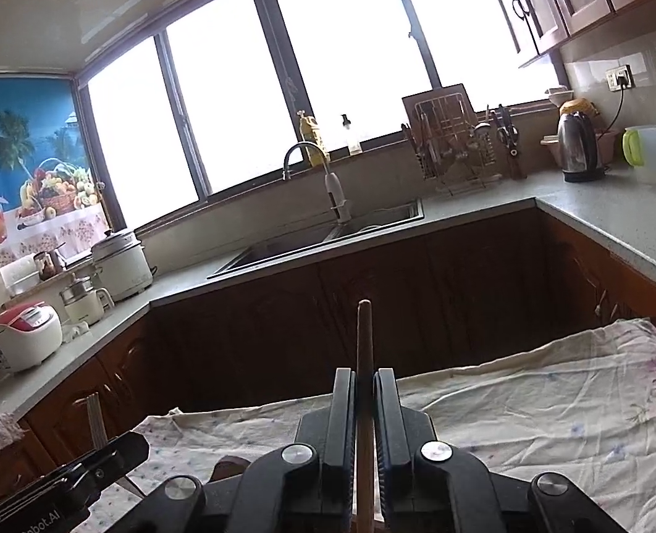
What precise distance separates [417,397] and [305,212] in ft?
4.60

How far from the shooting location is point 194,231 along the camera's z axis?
193.4cm

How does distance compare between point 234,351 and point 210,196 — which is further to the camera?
point 210,196

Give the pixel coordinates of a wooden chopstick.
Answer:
(365, 343)

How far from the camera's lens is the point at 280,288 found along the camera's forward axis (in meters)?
1.25

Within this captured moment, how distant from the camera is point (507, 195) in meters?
1.10

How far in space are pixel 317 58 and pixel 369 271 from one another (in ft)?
3.91

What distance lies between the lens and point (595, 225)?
0.62 m

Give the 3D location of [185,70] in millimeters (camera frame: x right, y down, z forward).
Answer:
(-827, -1106, 1846)

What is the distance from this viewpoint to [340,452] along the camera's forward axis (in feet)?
0.26

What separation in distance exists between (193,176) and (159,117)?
1.449 feet

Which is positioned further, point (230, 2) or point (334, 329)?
point (230, 2)

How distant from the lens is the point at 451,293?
1137mm

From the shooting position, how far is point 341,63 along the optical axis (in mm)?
1681

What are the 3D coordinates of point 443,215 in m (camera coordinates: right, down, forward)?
(0.350, -0.158, 1.115)

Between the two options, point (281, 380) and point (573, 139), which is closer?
point (573, 139)

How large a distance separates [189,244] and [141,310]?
0.69 metres

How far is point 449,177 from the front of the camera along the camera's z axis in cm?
139.4
